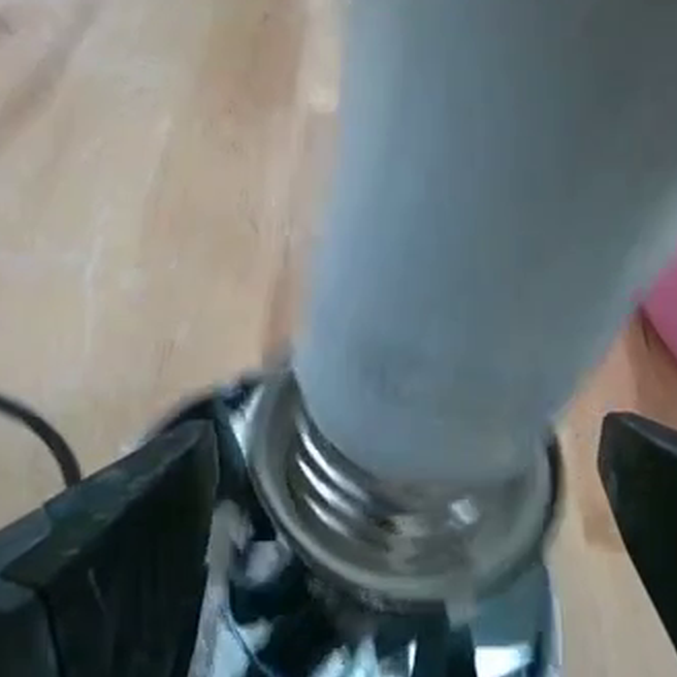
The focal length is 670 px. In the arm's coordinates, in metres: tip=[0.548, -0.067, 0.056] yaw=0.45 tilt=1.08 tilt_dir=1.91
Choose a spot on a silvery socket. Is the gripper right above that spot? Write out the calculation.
Silvery socket: pixel (395, 519)
Going straight down, the gripper lands at: (340, 579)
Offset right in the image: about -0.002 m
Offset up in the image: about -0.011 m, ignoring height (the point only appears above the landing spot because of the viewpoint)
Image right, in the arm's axes = (cos(yaw), sin(yaw)) = (cos(0.45), sin(0.45)) = (0.900, 0.435)
Image up, in the arm's axes = (-sin(yaw), cos(yaw)) = (-0.435, 0.900)
Move = offset right * image right + offset up * image up = -0.002 * (0.900, 0.435) + (-0.011) * (-0.435, 0.900) = (0.003, -0.011) m
Target = tip + move = (0.548, -0.067) + (0.003, -0.011) = (0.551, -0.078) m
Length of the move = sqrt(0.003^2 + (-0.011)^2) = 0.011 m
Lined up (within 0.02 m)? 0.011 < 0.02, so yes
